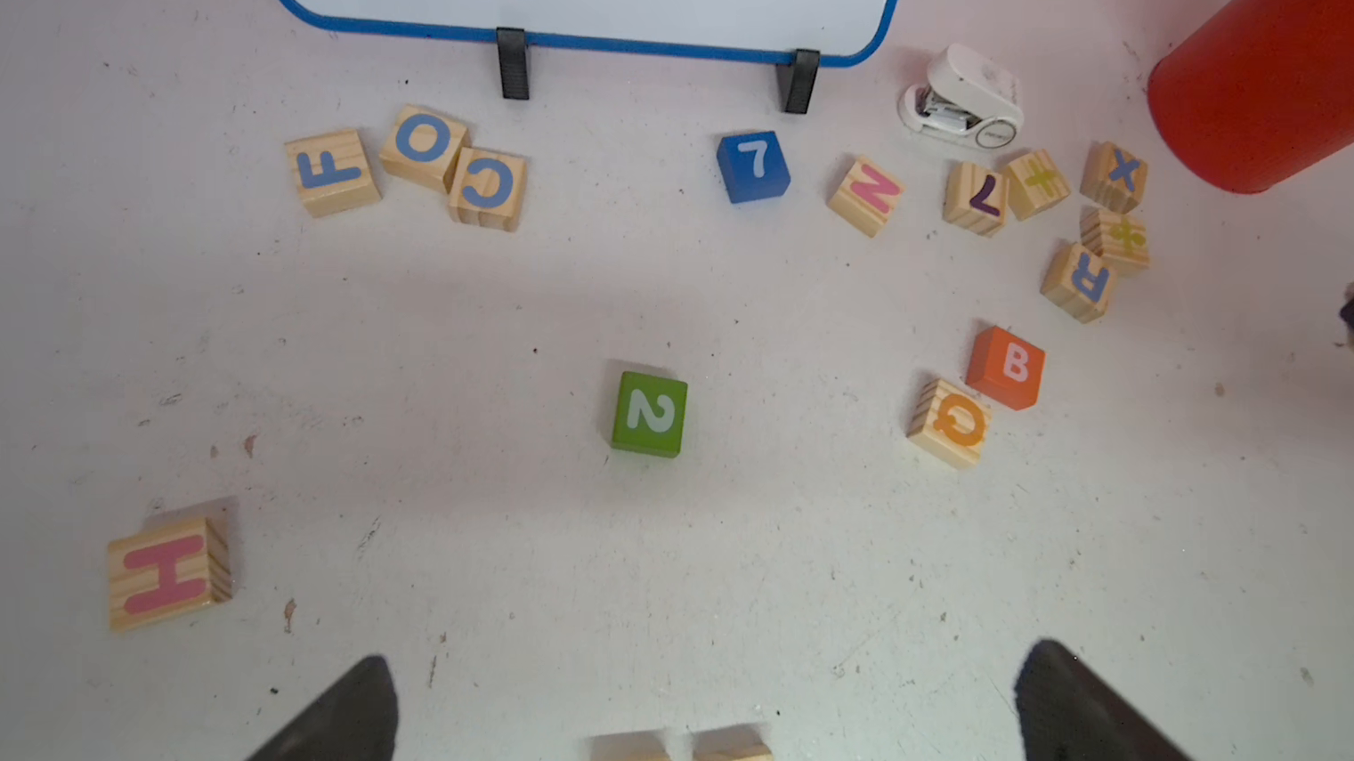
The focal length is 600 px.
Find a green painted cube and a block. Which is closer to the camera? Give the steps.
Green painted cube: pixel (653, 397), depth ≈ 25.8 cm
Block: pixel (173, 578), depth ≈ 20.7 cm
Comparison: 20.7 < 25.8
Closer: block
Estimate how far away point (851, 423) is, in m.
0.29
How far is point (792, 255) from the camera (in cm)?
31.0
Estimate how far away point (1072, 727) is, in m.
0.08
